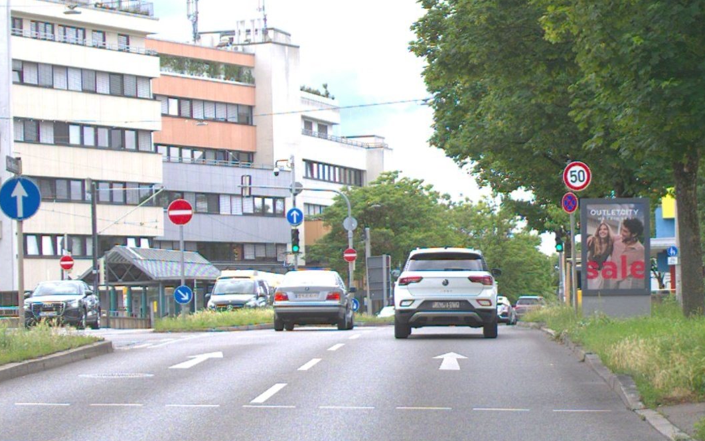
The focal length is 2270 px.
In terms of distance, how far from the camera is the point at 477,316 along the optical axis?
37820mm

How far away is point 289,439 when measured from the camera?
17.1 meters

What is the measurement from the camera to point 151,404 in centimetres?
2094

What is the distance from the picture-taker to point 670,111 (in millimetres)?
23444

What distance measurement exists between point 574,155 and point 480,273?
2033 centimetres

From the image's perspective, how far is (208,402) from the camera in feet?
69.0

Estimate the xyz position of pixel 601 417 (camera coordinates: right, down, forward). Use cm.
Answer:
(217, 170, 1972)

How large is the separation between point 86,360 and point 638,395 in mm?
8575

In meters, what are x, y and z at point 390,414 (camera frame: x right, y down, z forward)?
(0.33, 1.69, 19.89)

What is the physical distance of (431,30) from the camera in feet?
119

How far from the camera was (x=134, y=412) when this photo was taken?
65.5ft

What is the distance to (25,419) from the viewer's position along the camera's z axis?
745 inches

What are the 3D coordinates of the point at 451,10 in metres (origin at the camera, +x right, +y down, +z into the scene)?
(1.59, -3.32, 36.35)

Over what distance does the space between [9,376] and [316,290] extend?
86.3 feet

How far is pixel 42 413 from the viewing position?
19.8m
